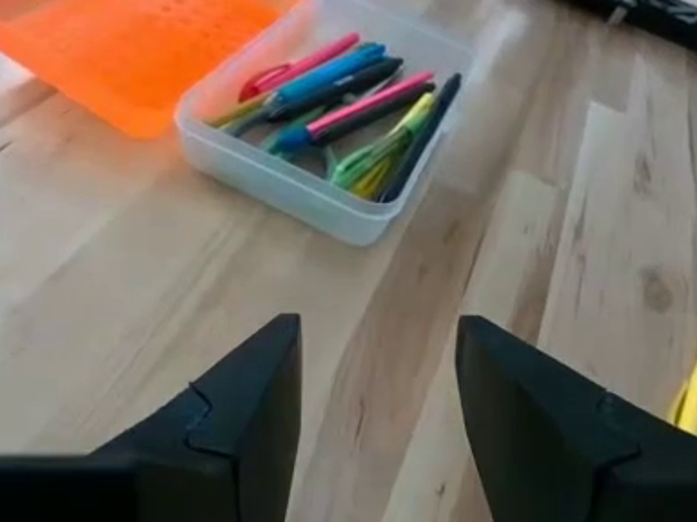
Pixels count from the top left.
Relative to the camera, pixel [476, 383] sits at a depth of 9.4 cm.
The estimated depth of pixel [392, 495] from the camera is 24.1 cm.
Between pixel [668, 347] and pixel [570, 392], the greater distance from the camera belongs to pixel [668, 347].
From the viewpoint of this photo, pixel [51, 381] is 23.5 cm away.
